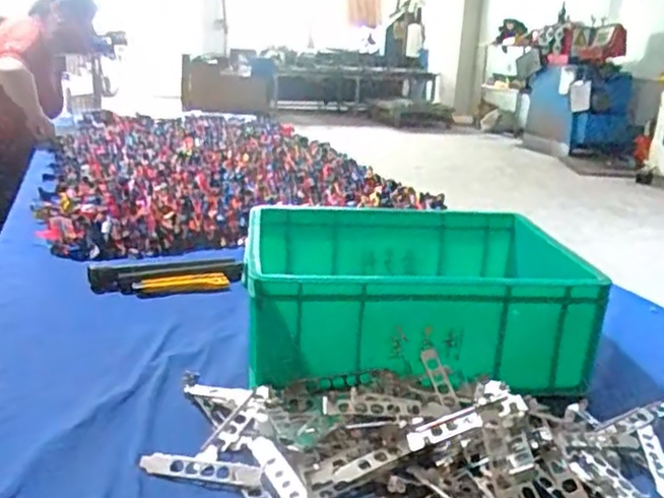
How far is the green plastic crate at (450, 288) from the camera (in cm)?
88.2
